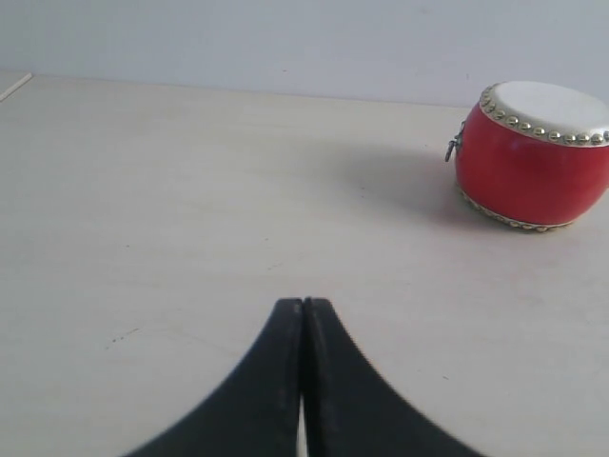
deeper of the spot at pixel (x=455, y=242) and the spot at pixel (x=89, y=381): spot at pixel (x=455, y=242)
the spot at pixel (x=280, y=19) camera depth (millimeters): 615
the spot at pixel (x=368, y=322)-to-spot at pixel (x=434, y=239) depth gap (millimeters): 83
